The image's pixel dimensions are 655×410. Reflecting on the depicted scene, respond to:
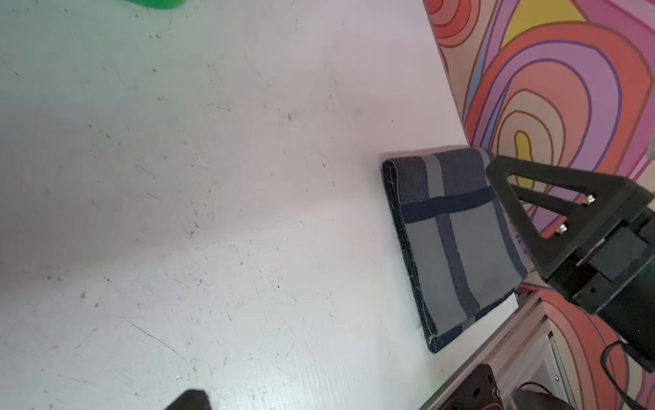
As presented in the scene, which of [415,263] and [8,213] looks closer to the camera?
[8,213]

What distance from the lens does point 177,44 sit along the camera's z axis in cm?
30.1

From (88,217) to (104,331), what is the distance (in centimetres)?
7.1

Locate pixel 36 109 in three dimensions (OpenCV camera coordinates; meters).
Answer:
(-0.188, -0.058, 0.239)

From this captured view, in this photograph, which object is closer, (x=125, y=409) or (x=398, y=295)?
(x=125, y=409)

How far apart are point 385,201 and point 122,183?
0.848 ft

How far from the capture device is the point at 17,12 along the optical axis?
24.7cm

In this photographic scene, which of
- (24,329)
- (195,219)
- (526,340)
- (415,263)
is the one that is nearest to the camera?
(24,329)

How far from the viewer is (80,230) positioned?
0.771 feet

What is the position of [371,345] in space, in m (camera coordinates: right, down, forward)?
(0.046, 0.136, 0.338)

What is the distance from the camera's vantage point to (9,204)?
0.720 ft

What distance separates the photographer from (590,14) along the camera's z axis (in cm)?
43.3

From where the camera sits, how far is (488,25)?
544mm

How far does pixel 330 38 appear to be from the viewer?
0.41m

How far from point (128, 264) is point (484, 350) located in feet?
1.41

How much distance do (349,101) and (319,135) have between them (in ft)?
0.22

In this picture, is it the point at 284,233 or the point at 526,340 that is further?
the point at 526,340

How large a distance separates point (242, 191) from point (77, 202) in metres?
0.11

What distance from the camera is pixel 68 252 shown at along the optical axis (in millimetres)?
228

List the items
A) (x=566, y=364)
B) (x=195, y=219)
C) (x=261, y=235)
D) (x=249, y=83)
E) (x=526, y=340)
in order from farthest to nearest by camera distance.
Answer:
(x=566, y=364)
(x=526, y=340)
(x=249, y=83)
(x=261, y=235)
(x=195, y=219)

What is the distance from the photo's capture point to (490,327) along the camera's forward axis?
0.46m

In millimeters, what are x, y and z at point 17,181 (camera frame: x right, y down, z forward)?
(-188, -13, 224)

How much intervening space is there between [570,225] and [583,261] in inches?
0.85
